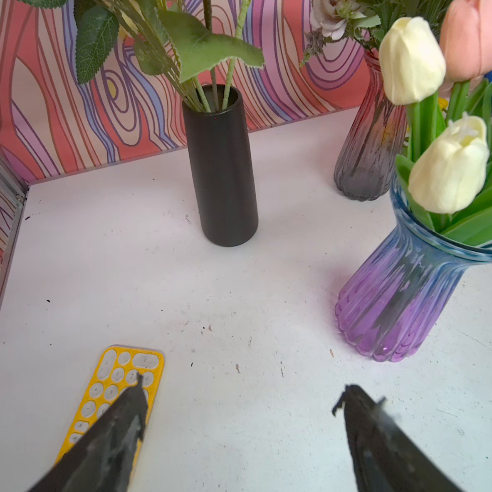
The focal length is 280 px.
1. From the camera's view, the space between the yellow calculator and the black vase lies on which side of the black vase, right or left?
left
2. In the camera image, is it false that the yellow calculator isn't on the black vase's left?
yes
